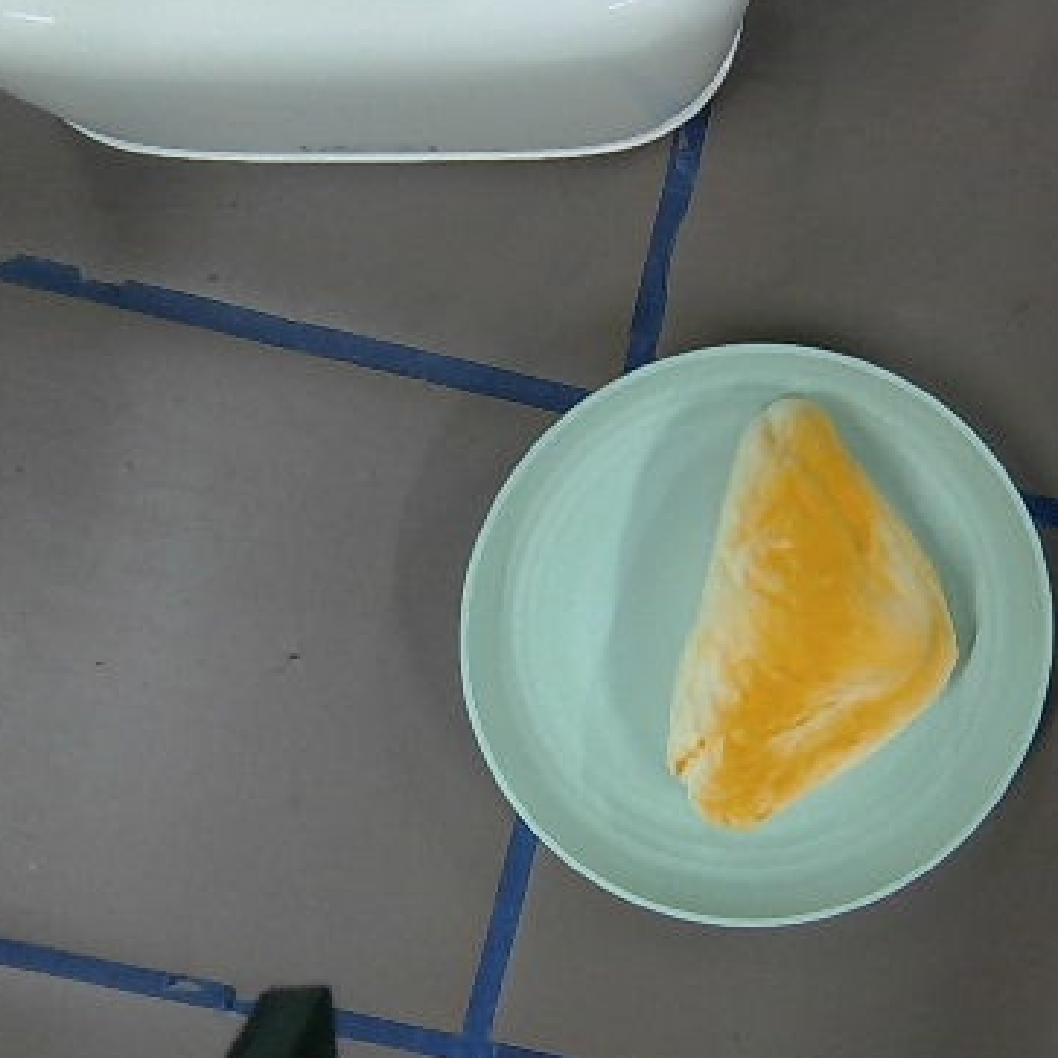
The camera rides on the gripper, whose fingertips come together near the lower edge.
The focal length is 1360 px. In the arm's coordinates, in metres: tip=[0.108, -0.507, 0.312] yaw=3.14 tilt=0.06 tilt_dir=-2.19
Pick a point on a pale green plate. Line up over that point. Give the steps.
Pale green plate: pixel (590, 561)
Spot straight below the gripper: (647, 629)
Error right in the picture ≈ -0.019 m
Error up in the picture ≈ 0.024 m
Picture right, in the arm's axes = (cos(yaw), sin(yaw)) = (cos(3.14), sin(3.14)) = (-1.000, 0.002)
Picture up, in the arm's axes = (-sin(yaw), cos(yaw)) = (-0.002, -1.000)
Move = error right × picture right + error up × picture up = -0.019 × (-1.000, 0.002) + 0.024 × (-0.002, -1.000) = (0.019, -0.024) m
New position = tip + move = (0.108, -0.507) + (0.019, -0.024) = (0.127, -0.531) m
Distance to move = √(0.019² + (-0.024)²) = 0.031 m
Already lined up (within 0.02 m)? 0.031 ≥ 0.02, so no
